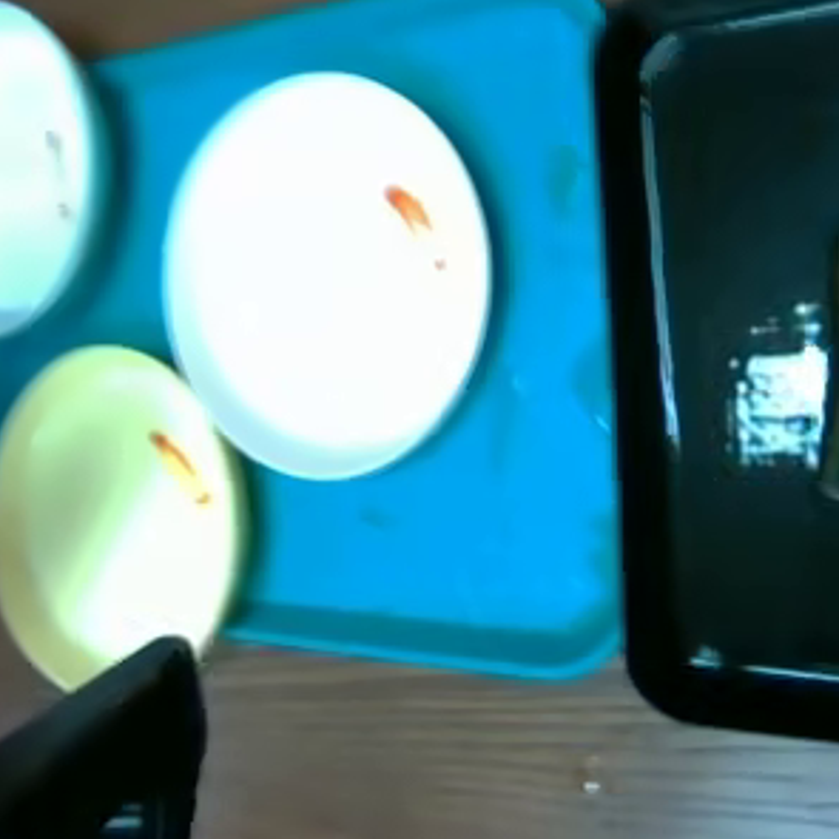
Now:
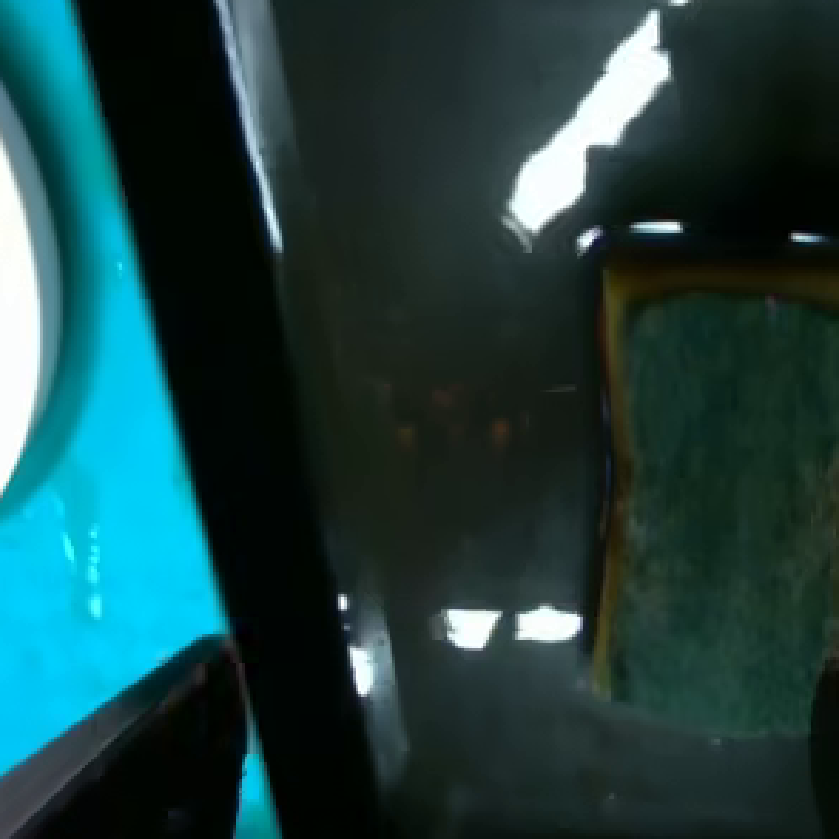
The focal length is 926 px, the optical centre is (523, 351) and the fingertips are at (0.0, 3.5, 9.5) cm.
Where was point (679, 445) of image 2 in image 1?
out of view
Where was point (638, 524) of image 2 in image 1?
out of view
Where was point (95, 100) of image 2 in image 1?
[591, 167]
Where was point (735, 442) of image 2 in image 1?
out of view
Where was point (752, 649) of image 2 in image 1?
out of view
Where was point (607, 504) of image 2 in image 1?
[838, 373]
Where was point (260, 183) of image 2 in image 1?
[649, 208]
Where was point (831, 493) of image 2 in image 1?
out of view
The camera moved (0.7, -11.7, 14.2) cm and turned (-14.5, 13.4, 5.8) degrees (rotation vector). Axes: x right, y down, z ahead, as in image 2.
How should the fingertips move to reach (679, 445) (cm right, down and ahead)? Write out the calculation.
Same point in image 1: out of view, so can't triangulate
Depth by eye ≈ 17.3 cm
Right of the camera = (x - centre x) × depth / focal length = (679 - 523) × 17.3 / 926 = 2.9 cm
Down from the camera = (y - centre y) × depth / focal length = (445 - 351) × 17.3 / 926 = 1.8 cm
From the fingertips = (right, down, depth) - fingertips = (2.9, 1.8, 17.3) - (0.0, 3.5, 9.5) = (2.9, -1.7, 7.8) cm
Would the fingertips close on that exact spot? no
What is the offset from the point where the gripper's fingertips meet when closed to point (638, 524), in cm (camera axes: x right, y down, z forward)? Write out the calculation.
Same point in image 1: out of view, so can't triangulate
Depth by eye ≈ 18.2 cm
Right of the camera = (x - centre x) × depth / focal length = (638 - 523) × 18.2 / 926 = 2.3 cm
Down from the camera = (y - centre y) × depth / focal length = (524 - 351) × 18.2 / 926 = 3.4 cm
From the fingertips = (right, down, depth) - fingertips = (2.3, 3.4, 18.2) - (0.0, 3.5, 9.5) = (2.3, -0.1, 8.7) cm
Would the fingertips close on that exact spot? no
